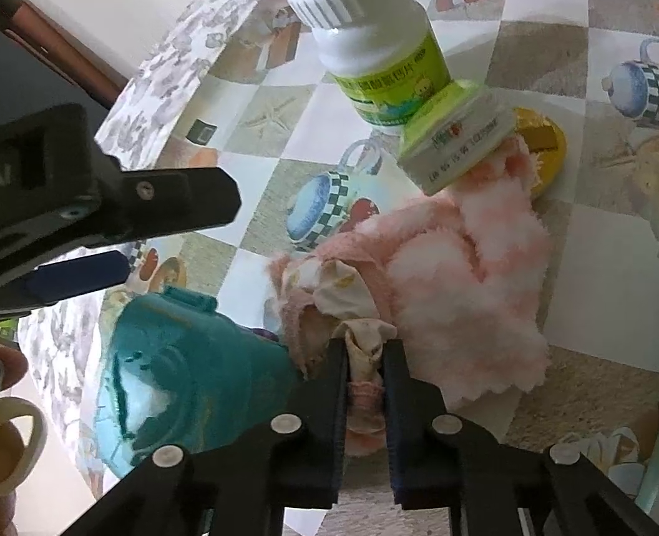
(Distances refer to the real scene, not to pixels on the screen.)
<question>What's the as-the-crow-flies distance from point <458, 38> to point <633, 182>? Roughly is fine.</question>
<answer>About 15 cm.</answer>
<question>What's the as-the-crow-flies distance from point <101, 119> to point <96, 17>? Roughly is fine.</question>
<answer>About 46 cm.</answer>
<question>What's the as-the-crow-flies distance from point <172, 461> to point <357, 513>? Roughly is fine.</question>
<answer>About 13 cm.</answer>
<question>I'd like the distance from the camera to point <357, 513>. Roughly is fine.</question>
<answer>About 15 cm.</answer>
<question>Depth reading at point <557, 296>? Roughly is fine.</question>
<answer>About 14 cm.</answer>
